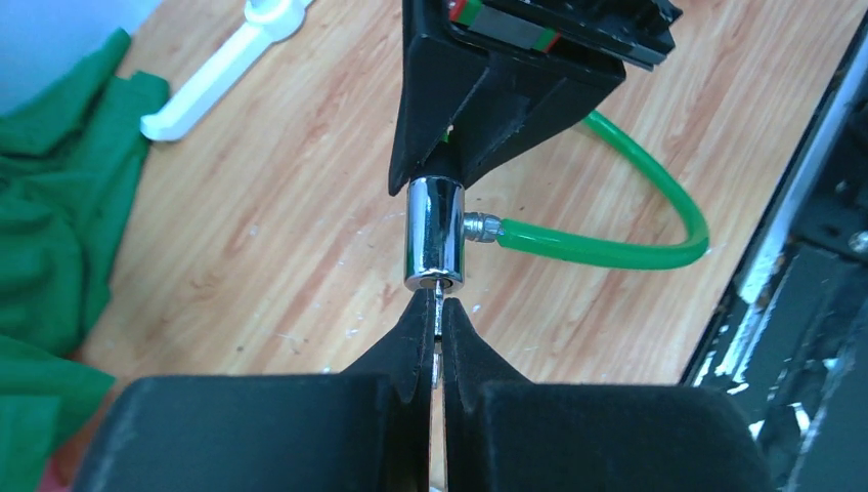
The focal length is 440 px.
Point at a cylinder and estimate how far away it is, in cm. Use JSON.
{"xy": [435, 192], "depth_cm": 16.0}
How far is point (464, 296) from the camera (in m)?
0.331
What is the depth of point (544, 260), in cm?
32.5
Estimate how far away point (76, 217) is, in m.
0.438
